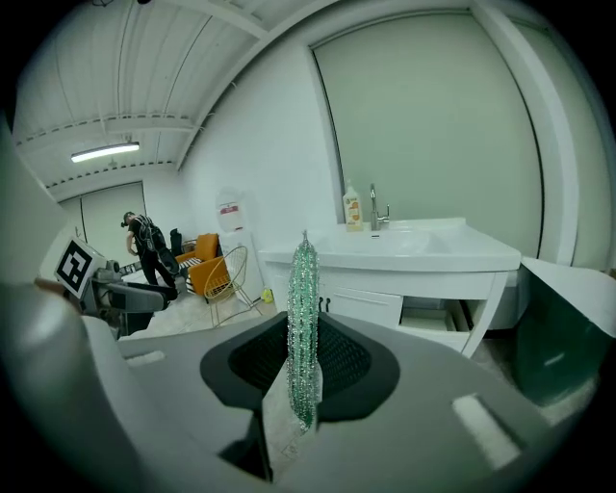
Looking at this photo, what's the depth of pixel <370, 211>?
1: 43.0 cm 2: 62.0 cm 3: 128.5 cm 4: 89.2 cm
4
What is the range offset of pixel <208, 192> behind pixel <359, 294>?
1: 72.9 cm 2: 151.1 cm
2
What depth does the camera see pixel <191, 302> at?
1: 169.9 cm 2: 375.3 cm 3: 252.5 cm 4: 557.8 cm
1
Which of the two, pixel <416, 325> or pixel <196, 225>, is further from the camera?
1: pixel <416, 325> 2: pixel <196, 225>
2
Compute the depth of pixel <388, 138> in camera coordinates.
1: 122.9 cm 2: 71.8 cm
2
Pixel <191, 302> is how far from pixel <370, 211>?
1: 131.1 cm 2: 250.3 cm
2
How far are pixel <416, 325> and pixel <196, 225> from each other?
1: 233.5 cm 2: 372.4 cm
2
